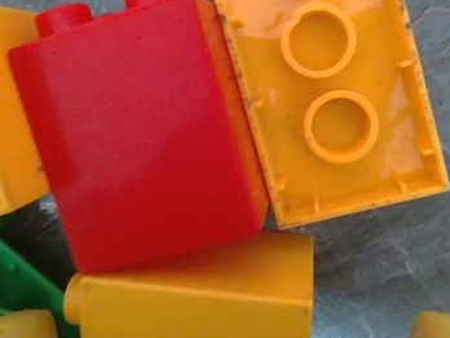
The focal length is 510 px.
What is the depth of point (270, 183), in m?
0.093
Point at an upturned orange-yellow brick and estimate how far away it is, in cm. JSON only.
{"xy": [318, 34], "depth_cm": 9.1}
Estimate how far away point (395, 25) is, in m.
0.090
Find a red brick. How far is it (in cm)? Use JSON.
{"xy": [139, 137], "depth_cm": 7.7}
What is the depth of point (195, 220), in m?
0.079
